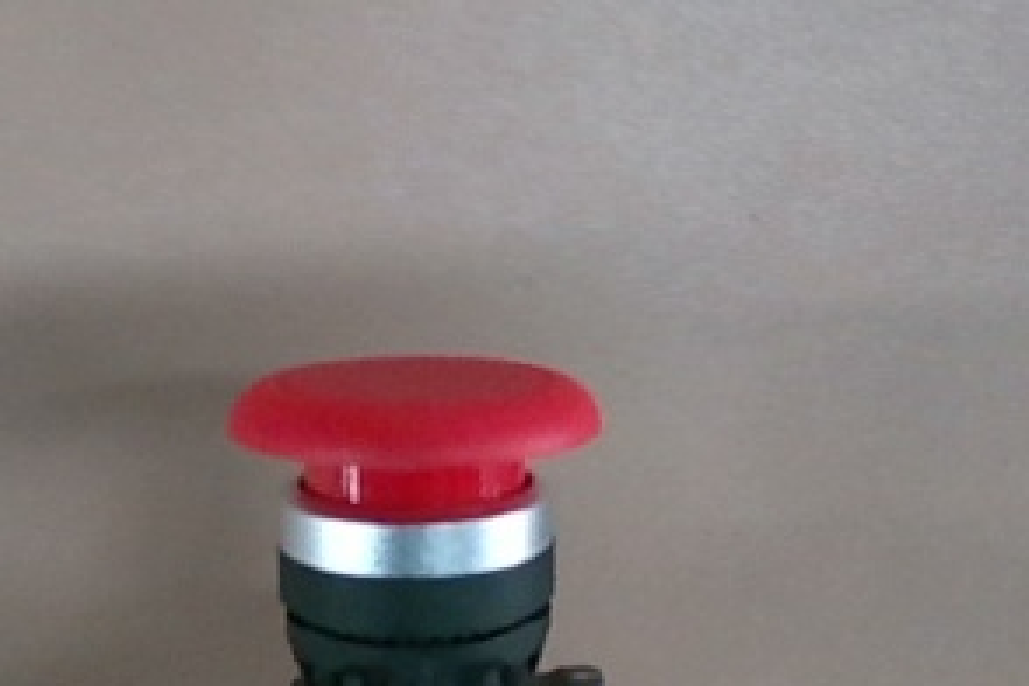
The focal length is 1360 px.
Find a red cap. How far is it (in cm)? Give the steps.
Pixel: (407, 439)
Edge pixels: (236, 439), (589, 439)
Span in the image = 589 − 236 = 353 px
Real span ≈ 3.7 cm
Distance = focal length × real span / span in the image = 1360 × 3.7 / 353 = 14.3 cm
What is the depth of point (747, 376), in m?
0.243
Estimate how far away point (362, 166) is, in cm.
23.6
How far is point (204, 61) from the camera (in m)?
0.233
